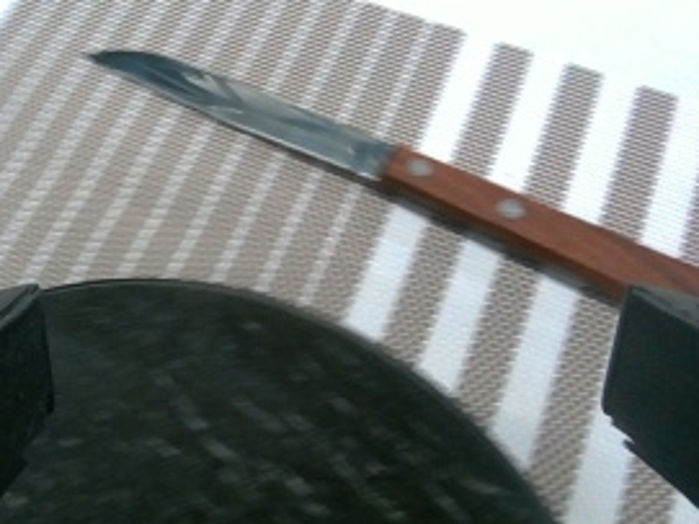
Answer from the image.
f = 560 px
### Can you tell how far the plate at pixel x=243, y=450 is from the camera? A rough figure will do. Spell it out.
one hundred twenty-three millimetres

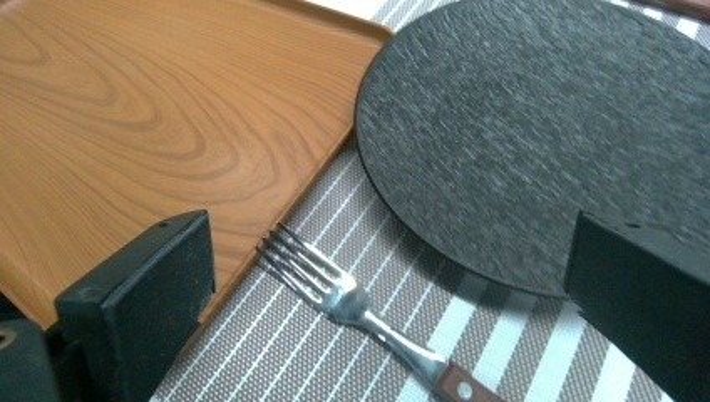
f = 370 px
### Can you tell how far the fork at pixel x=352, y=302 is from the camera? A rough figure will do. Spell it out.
one hundred seventy-nine millimetres

